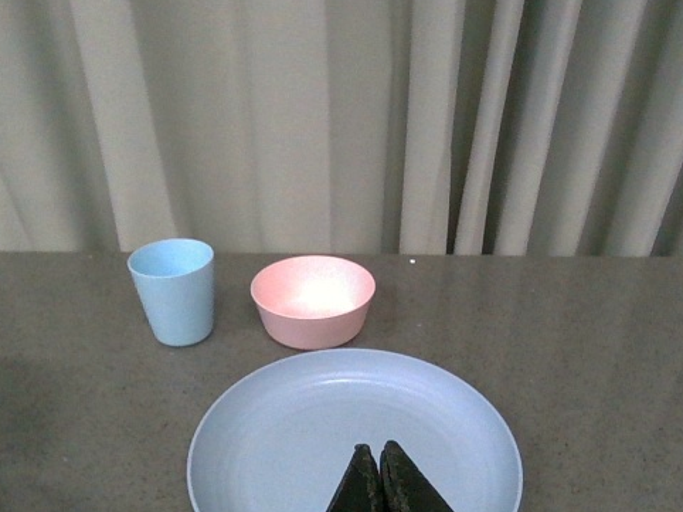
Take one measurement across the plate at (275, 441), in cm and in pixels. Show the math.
True size ≈ 22.6 cm
Edge pixels: (188, 490), (509, 431)
Apparent size = √((509 - 188)² + (490 - 431)²) = 326 px
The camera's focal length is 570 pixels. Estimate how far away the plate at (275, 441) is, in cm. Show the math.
Distance from the camera = focal length · true size / apparent size = 570 · 22.6 / 326 = 39.5 cm
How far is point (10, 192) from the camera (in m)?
0.69
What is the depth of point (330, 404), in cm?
46.3
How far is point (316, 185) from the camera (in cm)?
66.7
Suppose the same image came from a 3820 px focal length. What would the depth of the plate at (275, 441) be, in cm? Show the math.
Distance from the camera = focal length · true size / apparent size = 3820 · 22.6 / 326 = 264.8 cm
